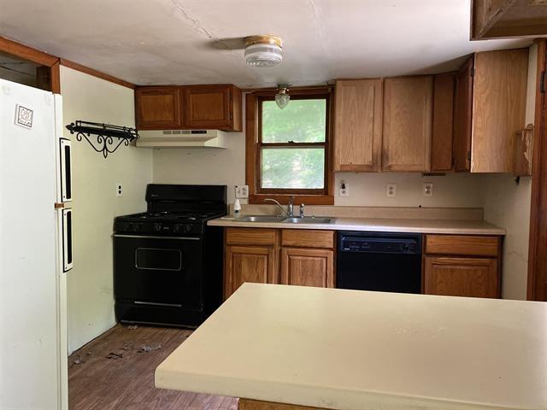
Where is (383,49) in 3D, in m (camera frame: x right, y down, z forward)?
(0.67, -0.95, 2.55)

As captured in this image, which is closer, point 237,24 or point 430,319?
point 430,319

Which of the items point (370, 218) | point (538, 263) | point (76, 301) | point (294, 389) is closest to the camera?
point (294, 389)

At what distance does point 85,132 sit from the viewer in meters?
2.95

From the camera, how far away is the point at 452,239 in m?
2.89

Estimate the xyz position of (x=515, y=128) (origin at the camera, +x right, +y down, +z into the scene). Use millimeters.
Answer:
(1499, -473, 2576)

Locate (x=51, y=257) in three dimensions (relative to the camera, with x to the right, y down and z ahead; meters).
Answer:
(-0.95, 0.23, 1.79)

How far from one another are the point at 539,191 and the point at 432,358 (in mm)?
1897

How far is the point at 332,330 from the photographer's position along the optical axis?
1.00 metres

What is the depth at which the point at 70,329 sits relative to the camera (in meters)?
2.87

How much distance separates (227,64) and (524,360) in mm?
2556

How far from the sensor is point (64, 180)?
1.87 meters

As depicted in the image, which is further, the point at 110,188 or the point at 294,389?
the point at 110,188

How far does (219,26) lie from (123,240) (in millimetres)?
1945

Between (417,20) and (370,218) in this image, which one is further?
(370,218)

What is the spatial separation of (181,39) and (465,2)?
1467 mm

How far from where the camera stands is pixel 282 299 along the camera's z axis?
1252 mm

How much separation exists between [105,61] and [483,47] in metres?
2.43

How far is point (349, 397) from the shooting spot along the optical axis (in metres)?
0.73

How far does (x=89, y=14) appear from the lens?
6.63 feet

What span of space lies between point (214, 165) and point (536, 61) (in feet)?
8.50

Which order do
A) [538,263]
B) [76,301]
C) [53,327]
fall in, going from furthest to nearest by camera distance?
1. [76,301]
2. [538,263]
3. [53,327]

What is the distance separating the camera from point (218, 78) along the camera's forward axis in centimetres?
330
